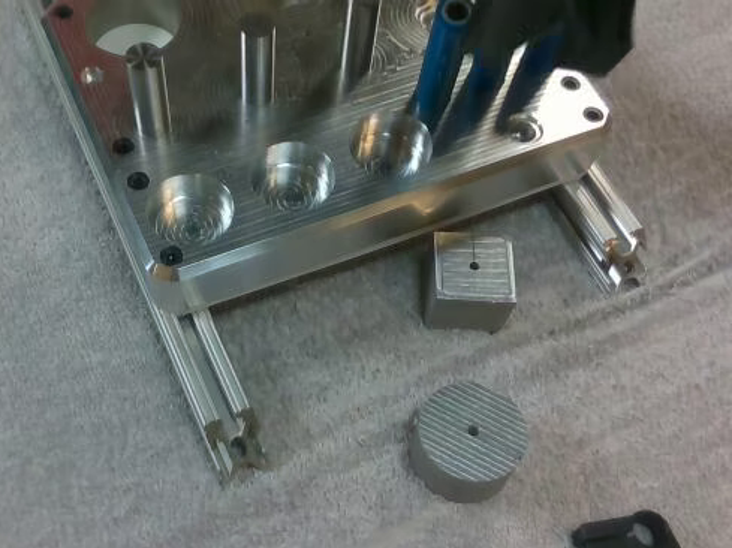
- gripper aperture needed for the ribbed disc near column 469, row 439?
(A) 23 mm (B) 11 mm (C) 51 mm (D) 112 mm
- C
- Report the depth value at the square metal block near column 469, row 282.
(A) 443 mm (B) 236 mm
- A
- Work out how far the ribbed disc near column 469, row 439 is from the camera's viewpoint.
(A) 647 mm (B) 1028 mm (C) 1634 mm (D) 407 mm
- D
